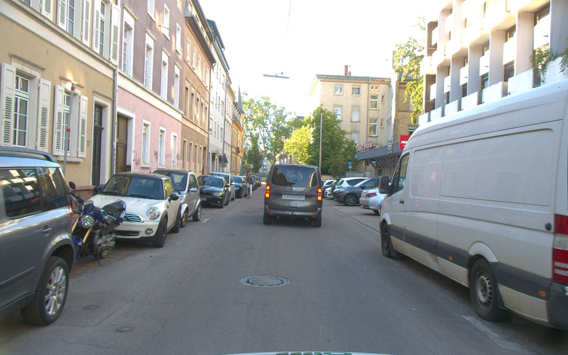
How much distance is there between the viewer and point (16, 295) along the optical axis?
13.4 ft

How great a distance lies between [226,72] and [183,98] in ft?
81.0

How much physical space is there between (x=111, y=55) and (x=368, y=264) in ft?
41.9

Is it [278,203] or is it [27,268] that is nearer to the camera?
[27,268]

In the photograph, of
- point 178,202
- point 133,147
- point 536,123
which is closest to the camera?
point 536,123

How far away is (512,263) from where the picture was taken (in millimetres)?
5032

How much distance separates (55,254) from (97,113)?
12829 millimetres

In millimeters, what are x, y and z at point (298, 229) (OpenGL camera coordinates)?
(284, -1526, -14036)

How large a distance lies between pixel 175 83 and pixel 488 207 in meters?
25.5

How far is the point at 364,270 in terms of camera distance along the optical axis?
8.08m

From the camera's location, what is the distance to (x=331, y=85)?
67.4m

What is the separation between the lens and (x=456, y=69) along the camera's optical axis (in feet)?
146

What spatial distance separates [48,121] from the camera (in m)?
12.4

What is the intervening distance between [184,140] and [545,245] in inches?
1126

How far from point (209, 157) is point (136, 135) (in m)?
23.5

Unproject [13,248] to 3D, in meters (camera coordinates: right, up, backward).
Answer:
(-2.26, -0.58, -3.93)

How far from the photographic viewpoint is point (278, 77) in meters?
24.4

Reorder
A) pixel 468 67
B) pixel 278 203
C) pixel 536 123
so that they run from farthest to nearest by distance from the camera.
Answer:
pixel 468 67 → pixel 278 203 → pixel 536 123

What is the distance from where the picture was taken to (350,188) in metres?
28.3

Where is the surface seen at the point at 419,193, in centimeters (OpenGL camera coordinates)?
(219, -31, -801)

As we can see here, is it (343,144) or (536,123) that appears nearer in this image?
(536,123)

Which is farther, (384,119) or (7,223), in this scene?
(384,119)

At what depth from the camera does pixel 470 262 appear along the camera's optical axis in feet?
19.7
